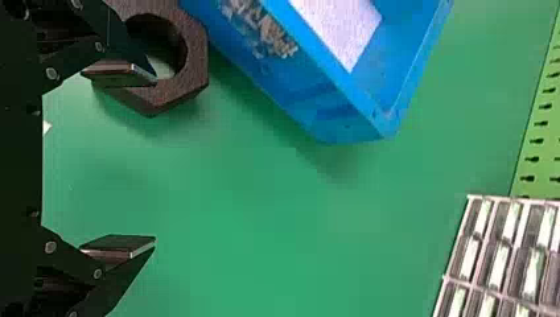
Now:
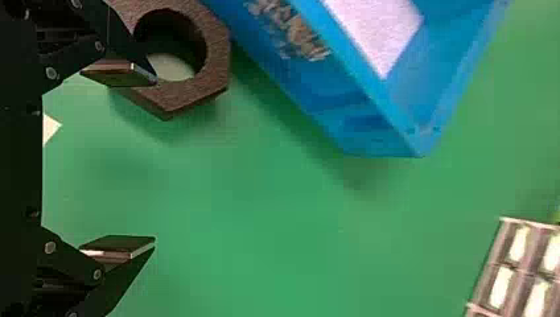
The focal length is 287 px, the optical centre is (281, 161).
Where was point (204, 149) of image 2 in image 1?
[188, 144]
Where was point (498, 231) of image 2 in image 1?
[466, 207]
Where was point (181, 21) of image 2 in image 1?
[161, 24]
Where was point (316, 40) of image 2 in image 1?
[285, 37]
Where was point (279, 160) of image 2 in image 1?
[259, 151]
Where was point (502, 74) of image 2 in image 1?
[456, 66]
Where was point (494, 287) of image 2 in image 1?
[464, 257]
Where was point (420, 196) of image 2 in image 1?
[391, 179]
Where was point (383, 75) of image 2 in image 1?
[349, 69]
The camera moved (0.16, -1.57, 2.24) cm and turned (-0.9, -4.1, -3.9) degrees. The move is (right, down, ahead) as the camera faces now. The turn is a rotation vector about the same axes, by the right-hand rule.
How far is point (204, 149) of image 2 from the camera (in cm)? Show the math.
In image 1: (188, 144)
Lens distortion: small
With the camera's turn undone = (188, 144) rotated by (0.9, 4.1, 3.9) degrees = (212, 134)
Parallax in y = 134 - 149 = -15 px
Pixels from centre = 134 - 161 = -27 px
Depth = (focal length * move down - pixels from centre * move ahead) / parallax = (287 * (-1.57) - (-27) * 2.24) / (-15) = (-450.59 - (-60.48)) / (-15) = -390.11 / (-15) = 26.0 cm
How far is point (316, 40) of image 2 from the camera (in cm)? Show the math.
In image 1: (285, 37)
Lens distortion: small
With the camera's turn undone = (285, 37) rotated by (0.9, 4.1, 3.9) degrees = (314, 32)
Parallax in y = 32 - 40 = -8 px, too small to triangulate
Estimated depth: about 22.6 cm
